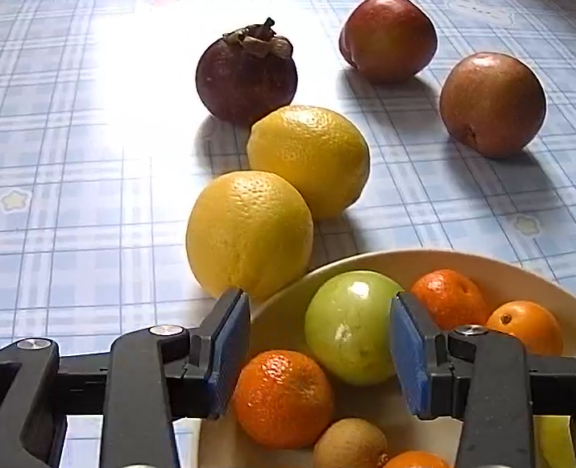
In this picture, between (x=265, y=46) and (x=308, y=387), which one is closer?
(x=308, y=387)

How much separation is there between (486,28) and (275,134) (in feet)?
1.00

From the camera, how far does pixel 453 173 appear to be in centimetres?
35.2

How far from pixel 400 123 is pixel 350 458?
24.4 cm

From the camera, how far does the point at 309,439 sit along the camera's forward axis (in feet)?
0.69

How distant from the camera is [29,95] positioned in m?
0.37

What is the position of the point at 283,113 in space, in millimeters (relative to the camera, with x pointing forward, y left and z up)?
(292, 2, 59)

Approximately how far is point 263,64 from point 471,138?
135 millimetres

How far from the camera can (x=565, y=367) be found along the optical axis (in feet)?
0.30

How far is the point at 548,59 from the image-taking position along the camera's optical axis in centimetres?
46.5

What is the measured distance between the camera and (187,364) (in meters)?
0.10

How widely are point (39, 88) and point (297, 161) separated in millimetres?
212

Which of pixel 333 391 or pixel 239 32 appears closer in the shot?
pixel 333 391

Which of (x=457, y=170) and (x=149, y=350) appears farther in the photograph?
(x=457, y=170)

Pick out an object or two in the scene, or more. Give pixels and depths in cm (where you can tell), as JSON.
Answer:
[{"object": "dark mangosteen", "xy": [246, 72], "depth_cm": 33.2}, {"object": "green apple", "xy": [352, 323], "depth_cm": 22.0}, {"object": "small brown fruit", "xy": [350, 444], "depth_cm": 19.8}, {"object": "cream bowl", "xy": [537, 271]}]

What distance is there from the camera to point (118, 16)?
0.46 meters

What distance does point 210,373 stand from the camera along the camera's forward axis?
0.340 feet

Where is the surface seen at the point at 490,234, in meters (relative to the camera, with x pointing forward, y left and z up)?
(0.320, -0.111, -0.002)
